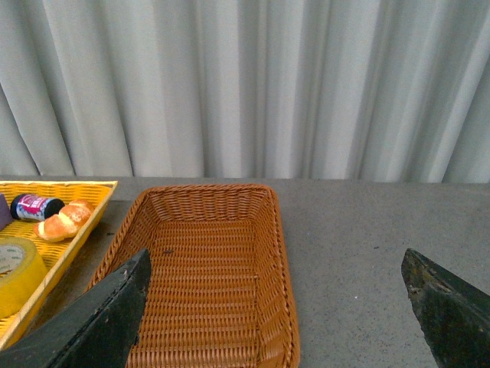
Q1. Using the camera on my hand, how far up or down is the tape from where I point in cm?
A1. 21.1 cm down relative to the gripper axis.

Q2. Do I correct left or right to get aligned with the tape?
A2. Should be left.

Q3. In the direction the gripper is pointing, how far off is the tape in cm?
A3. 20.5 cm along the approach axis.

